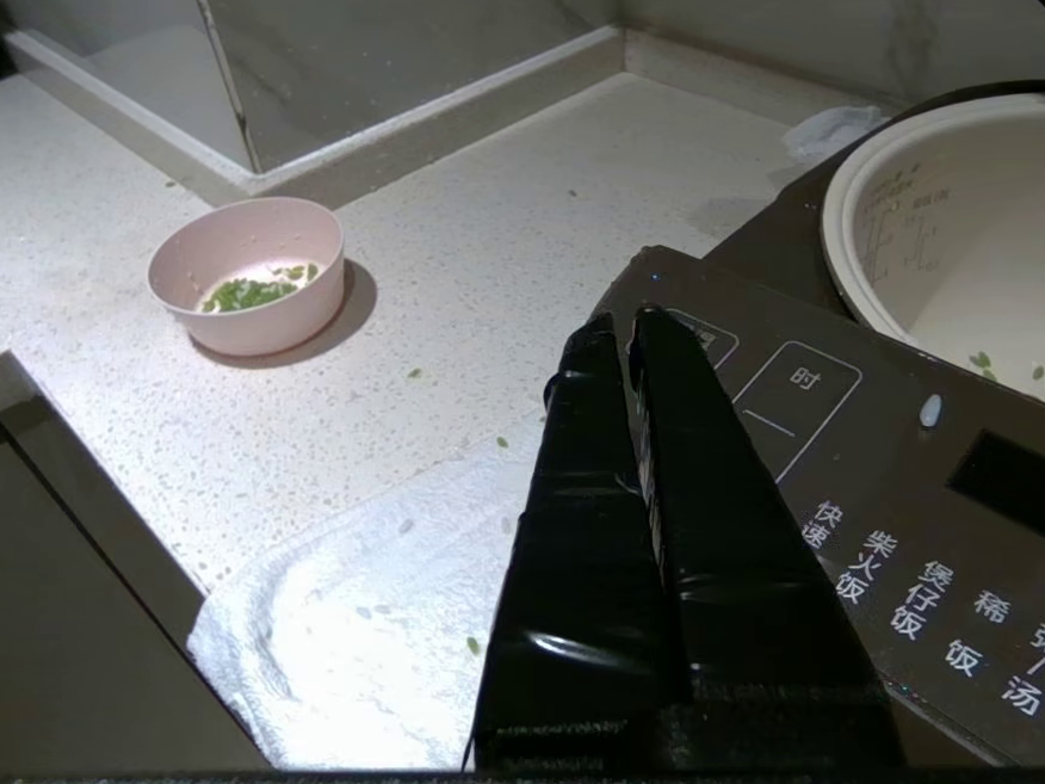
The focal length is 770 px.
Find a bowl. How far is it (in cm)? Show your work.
Position in the image: (267, 240)
Edge pixels: (150, 287), (342, 268)
Apparent size = sqrt((342 - 150)^2 + (287 - 268)^2) = 193 px
Real size ≈ 11.9 cm
Distance from the camera = focal length * real size / apparent size = 770 * 11.9 / 193 = 47.5 cm
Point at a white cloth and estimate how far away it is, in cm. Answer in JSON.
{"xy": [331, 652], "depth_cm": 32.4}
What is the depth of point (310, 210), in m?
0.508
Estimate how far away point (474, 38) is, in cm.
63.4
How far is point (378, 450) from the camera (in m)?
0.413
